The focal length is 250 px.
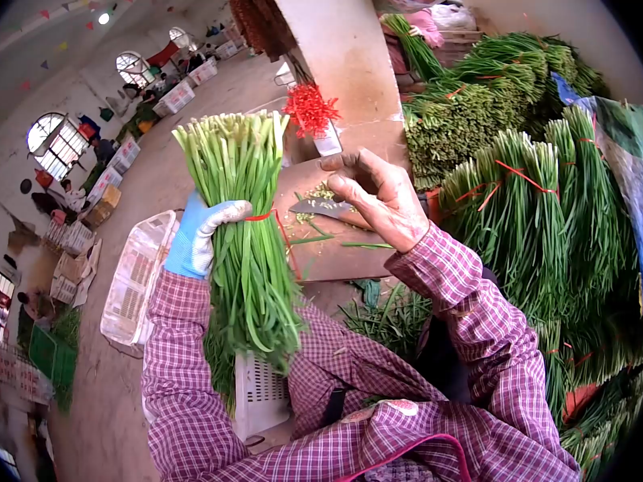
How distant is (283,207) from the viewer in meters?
0.737

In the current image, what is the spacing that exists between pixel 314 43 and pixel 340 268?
0.644 meters

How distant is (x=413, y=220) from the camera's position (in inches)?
8.92

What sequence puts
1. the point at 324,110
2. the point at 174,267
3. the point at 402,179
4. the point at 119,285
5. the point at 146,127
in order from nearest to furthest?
the point at 402,179 → the point at 174,267 → the point at 324,110 → the point at 119,285 → the point at 146,127

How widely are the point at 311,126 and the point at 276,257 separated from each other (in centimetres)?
53.7

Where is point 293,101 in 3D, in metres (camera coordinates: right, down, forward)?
(-0.087, -0.455, 0.707)

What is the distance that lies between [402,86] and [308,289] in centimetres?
127.0

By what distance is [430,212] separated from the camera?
955 mm

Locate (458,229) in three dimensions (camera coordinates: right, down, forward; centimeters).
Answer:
(43.5, -3.4, 69.8)

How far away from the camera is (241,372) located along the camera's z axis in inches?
21.28

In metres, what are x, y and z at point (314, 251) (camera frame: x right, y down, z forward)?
(-0.019, 0.026, 0.613)

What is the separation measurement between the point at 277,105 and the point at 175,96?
303.3cm

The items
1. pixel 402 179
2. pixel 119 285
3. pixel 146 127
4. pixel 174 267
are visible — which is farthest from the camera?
pixel 146 127

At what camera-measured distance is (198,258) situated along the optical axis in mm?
272

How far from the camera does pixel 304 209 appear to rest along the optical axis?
69.6 cm

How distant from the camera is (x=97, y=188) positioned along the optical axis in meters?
2.347

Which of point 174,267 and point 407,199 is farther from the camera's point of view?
point 174,267

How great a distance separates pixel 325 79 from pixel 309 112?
0.127 meters

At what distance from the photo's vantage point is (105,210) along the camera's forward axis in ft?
7.302

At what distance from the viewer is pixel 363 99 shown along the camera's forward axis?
72.4cm

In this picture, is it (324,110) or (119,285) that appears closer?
(324,110)

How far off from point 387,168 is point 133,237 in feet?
4.803

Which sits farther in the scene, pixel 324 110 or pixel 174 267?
pixel 324 110
